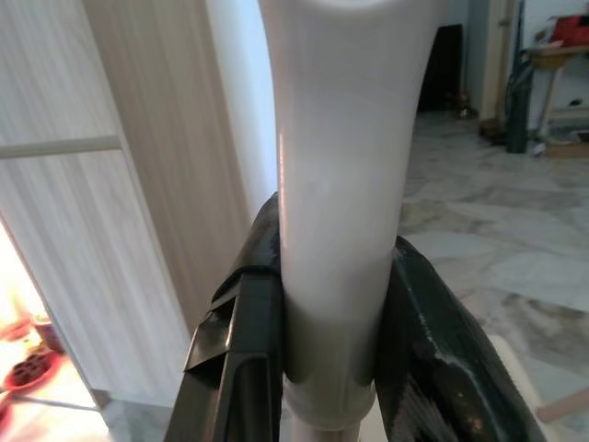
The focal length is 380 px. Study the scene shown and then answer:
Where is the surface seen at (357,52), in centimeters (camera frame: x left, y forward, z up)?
(-1.0, 6.1, 2.7)

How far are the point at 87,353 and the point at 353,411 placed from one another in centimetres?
111.7

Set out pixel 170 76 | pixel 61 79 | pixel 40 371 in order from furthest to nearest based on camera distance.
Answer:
1. pixel 40 371
2. pixel 170 76
3. pixel 61 79

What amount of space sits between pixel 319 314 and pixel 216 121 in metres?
1.003

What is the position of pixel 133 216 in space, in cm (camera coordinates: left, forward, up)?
(32.4, 73.6, 0.8)

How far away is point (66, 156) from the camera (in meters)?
0.706

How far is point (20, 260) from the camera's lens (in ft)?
2.909

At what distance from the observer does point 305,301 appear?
0.067m

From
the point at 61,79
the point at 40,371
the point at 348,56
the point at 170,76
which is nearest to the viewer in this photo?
the point at 348,56

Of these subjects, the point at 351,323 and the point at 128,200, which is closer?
the point at 351,323

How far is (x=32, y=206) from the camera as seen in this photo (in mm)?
796

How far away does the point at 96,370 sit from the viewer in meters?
1.021

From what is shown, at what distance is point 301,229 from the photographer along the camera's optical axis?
62 mm

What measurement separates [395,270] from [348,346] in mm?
17

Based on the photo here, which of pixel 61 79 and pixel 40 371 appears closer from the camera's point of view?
pixel 61 79

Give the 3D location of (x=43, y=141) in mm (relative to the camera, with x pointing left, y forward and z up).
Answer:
(480, 703, 150)

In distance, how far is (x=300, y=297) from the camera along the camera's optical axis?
0.067 metres

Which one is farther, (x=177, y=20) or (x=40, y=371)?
(x=40, y=371)

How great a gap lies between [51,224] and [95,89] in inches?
13.88

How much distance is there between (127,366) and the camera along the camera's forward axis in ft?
3.194

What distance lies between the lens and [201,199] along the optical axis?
3.011 ft

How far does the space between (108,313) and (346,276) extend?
97.2cm

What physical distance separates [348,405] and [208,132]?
0.946 meters
